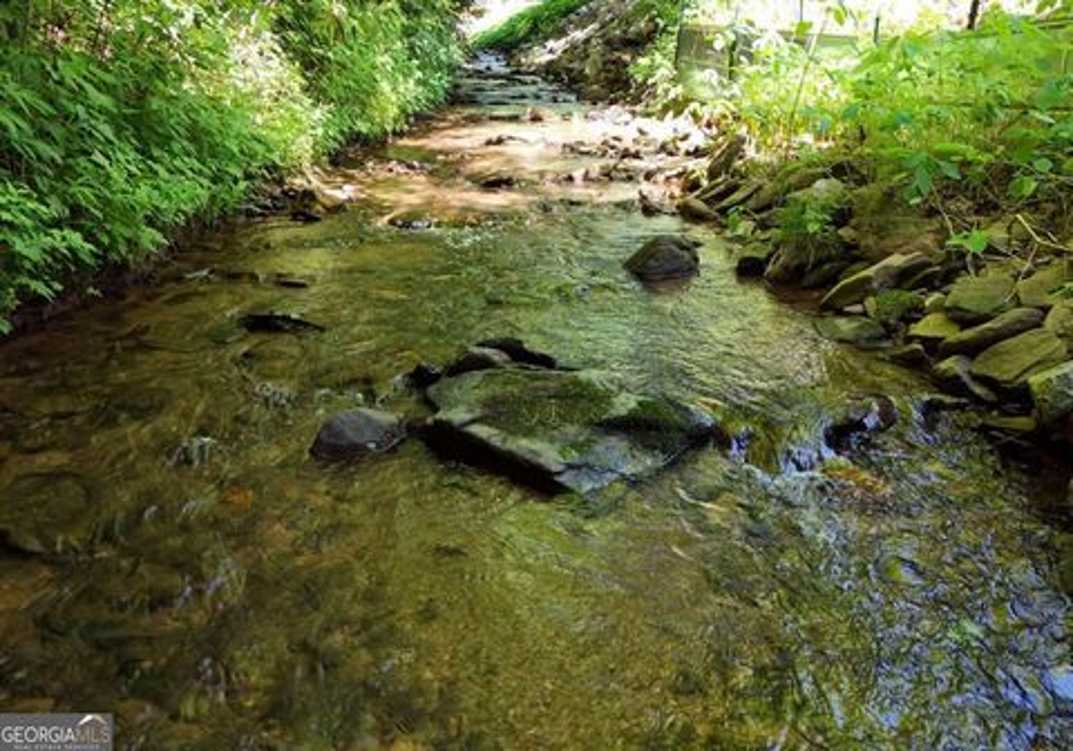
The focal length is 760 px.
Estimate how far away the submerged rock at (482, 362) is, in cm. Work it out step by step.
Edges: (444, 371), (511, 359)
Physical size ≈ 36.3 cm
Size in pixels = sqrt((511 - 444)^2 + (371 - 359)^2) = 68 px
Distance = focal length * physical size / size in pixels = 760 * 36.3 / 68 = 405.7 cm
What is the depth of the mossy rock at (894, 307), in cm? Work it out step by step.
Edges: (865, 310), (923, 301)
Physical size ≈ 37.6 cm
Size in pixels = sqrt((923 - 865)^2 + (310 - 301)^2) = 59 px
Distance = focal length * physical size / size in pixels = 760 * 37.6 / 59 = 484.3 cm
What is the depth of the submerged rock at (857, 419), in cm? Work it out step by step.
Edges: (823, 441), (895, 403)
Physical size ≈ 39.4 cm
Size in pixels = sqrt((895 - 823)^2 + (441 - 403)^2) = 81 px
Distance = focal length * physical size / size in pixels = 760 * 39.4 / 81 = 369.7 cm
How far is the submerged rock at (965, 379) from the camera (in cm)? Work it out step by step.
Edges: (935, 363), (997, 401)
Physical size ≈ 38.5 cm
Size in pixels = sqrt((997 - 935)^2 + (401 - 363)^2) = 73 px
Distance = focal length * physical size / size in pixels = 760 * 38.5 / 73 = 400.8 cm
